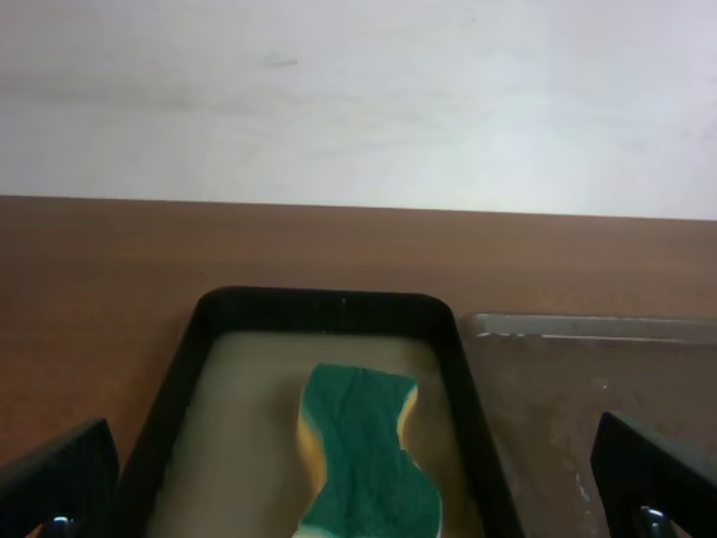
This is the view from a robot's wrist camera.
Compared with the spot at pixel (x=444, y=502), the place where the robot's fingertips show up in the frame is higher.
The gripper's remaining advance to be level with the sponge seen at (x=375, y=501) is 89 millimetres.
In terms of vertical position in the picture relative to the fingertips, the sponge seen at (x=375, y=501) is further down.
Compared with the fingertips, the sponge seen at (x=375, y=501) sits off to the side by 9 millimetres right.
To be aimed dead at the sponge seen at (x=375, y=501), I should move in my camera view down.
